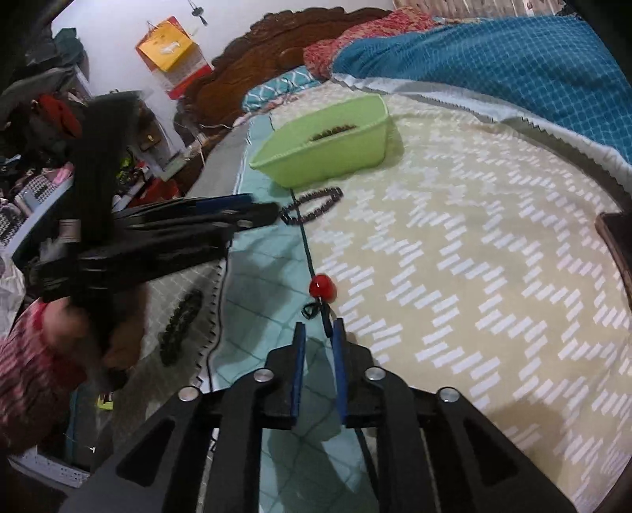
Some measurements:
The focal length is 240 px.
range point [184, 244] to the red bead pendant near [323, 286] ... 0.081m.
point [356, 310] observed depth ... 0.134m.
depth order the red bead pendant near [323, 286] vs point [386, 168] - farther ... Point [386, 168].
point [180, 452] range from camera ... 0.040m.
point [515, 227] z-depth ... 0.113m.
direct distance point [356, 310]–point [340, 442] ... 0.072m.
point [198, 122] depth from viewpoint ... 1.283m.
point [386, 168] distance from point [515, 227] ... 0.142m.
